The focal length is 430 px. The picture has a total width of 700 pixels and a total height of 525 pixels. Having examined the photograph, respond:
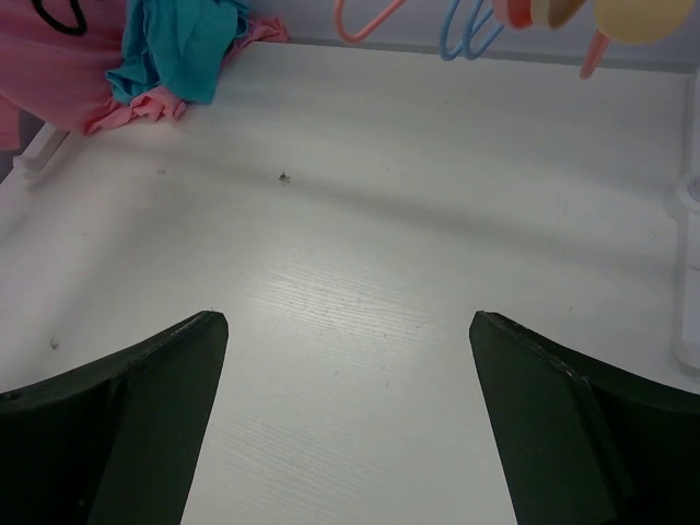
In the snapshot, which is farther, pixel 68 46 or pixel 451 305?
pixel 68 46

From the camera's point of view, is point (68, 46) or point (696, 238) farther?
point (68, 46)

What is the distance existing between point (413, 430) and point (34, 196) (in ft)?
2.175

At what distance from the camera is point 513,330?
11.5 cm

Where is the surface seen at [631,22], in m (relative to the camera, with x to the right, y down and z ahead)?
(0.087, -0.072, 0.129)

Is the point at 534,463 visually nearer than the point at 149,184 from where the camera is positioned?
Yes

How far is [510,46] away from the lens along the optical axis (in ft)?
2.007

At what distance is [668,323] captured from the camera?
404 mm

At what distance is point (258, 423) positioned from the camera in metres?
0.439

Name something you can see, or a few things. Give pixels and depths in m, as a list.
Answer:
- white table (361, 219): 0.527 m

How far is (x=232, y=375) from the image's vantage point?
46.8cm

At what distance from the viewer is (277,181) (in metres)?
0.580

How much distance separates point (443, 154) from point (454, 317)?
8.52 inches

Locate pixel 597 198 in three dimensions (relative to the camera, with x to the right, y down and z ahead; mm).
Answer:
(280, -69, 475)

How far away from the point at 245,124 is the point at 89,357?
1.247 feet

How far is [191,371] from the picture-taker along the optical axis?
0.121 metres

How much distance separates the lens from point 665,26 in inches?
4.92

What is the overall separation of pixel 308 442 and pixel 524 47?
59.1cm
